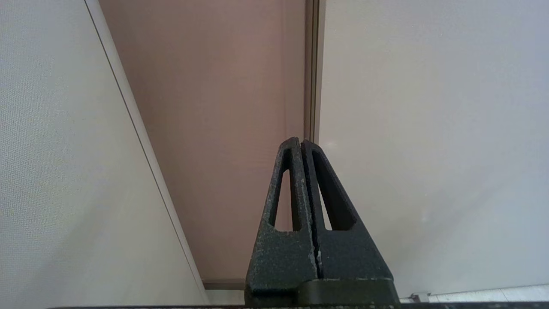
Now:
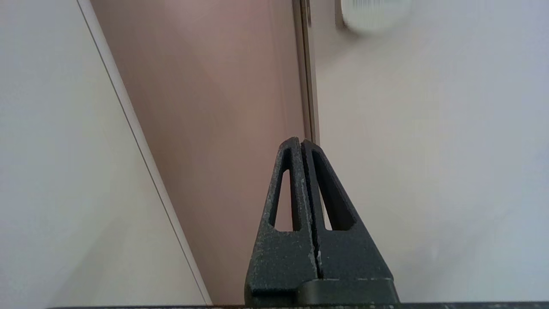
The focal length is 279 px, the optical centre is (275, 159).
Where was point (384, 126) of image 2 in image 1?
[395, 71]
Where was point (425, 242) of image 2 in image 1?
[417, 206]
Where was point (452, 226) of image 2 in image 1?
[447, 192]
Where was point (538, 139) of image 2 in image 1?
out of view
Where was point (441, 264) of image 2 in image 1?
[429, 230]
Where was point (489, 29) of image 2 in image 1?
out of view
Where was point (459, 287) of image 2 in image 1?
[441, 254]
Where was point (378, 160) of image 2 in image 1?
[383, 111]
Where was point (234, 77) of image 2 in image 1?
out of view
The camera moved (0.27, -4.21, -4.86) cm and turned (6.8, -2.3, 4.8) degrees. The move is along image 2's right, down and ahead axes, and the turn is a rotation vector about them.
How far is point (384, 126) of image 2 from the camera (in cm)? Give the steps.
Match in image 1: (395, 71)
Lens distortion: small
Without the rotation = (395, 71) rotated by (-6.8, 2.3, -4.8) degrees = (398, 95)
Disparity in y = 95 - 126 = -31 px
Pixels from centre = 95 - 159 = -64 px
Depth = (focal length × move down - pixels from centre × move ahead) / disparity = (279 × (-4.21) - (-64) × (-4.86)) / (-31) = (-1174.59 - 311.04) / (-31) = -1485.63 / (-31) = 47.9 cm
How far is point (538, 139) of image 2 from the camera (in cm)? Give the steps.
Match in image 1: out of view, so can't triangulate
Depth ≈ 49.3 cm
